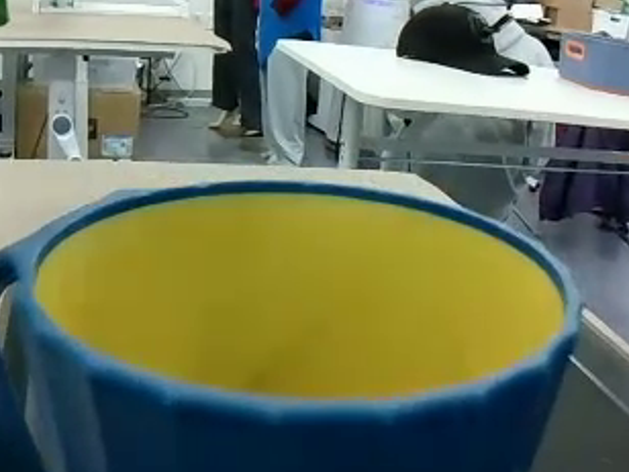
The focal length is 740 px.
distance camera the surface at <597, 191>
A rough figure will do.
3.25 m
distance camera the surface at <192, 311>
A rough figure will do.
0.13 m
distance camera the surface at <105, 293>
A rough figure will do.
0.11 m
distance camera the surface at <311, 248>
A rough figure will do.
0.13 m
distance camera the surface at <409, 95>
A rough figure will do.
1.04 m
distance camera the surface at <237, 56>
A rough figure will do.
3.97 m
